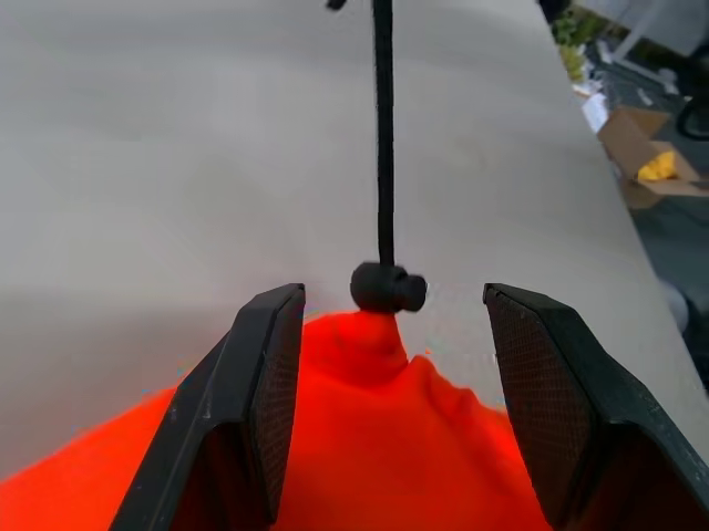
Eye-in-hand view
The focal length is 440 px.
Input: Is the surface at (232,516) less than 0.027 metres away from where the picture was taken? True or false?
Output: false
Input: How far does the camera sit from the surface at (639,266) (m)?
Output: 0.217 metres from the camera.
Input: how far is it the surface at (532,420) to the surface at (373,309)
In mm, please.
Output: 44 millimetres or so.
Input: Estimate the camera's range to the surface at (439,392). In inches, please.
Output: It's about 5.1 inches away.
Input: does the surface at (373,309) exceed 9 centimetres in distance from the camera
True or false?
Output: true
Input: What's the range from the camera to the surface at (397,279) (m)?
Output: I'd say 0.106 metres.
